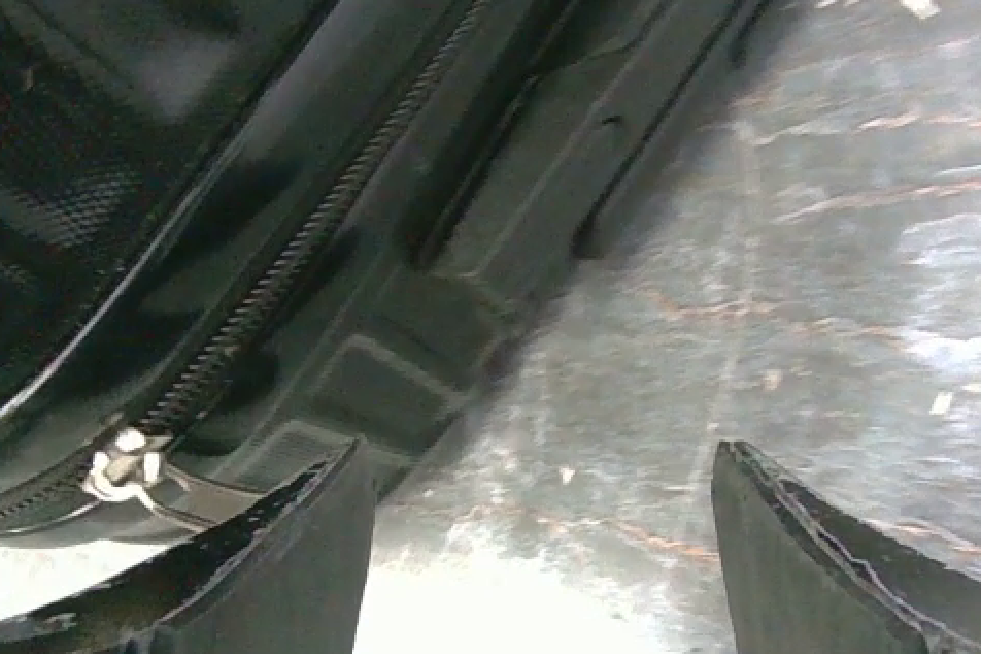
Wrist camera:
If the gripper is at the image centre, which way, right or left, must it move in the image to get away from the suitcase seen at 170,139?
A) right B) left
A

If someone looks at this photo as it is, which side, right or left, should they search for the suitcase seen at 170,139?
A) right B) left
B

